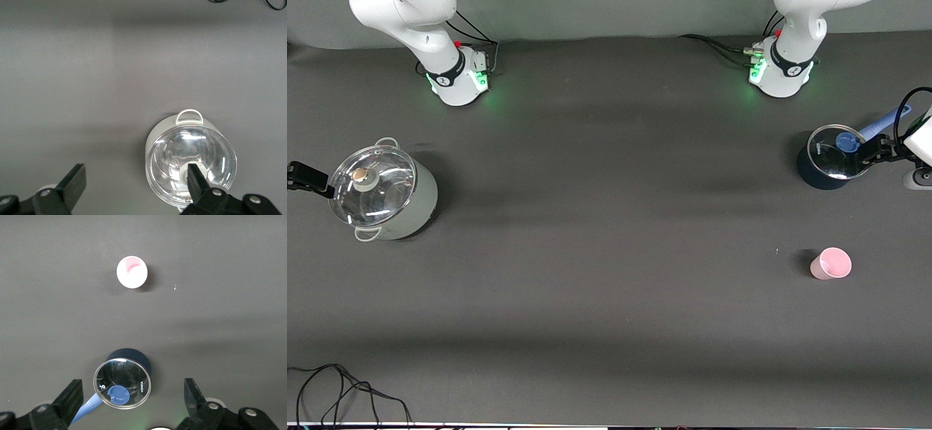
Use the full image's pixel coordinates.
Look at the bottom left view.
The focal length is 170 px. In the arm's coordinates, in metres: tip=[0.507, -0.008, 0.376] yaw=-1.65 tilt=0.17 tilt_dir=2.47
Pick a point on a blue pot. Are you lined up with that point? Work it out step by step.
Blue pot: at (122, 383)
Spot straight below the gripper: (153, 316)
Gap right in the image ≈ -0.082 m
Gap up in the image ≈ -0.177 m
Image right, in the arm's axes = (cos(yaw), sin(yaw)) = (cos(-1.65), sin(-1.65)) = (-0.079, -0.997)
Image up, in the arm's axes = (-sin(yaw), cos(yaw)) = (0.997, -0.079)
Move = gap right × image right + gap up × image up = -0.082 × (-0.079, -0.997) + (-0.177) × (0.997, -0.079) = (-0.170, 0.096) m
Goal = tip + move = (0.507, -0.008) + (-0.170, 0.096) = (0.337, 0.088) m
Length of the move = √((-0.170)² + 0.096²) = 0.195 m
Lined up (within 0.02 m)? 0.195 ≥ 0.02, so no
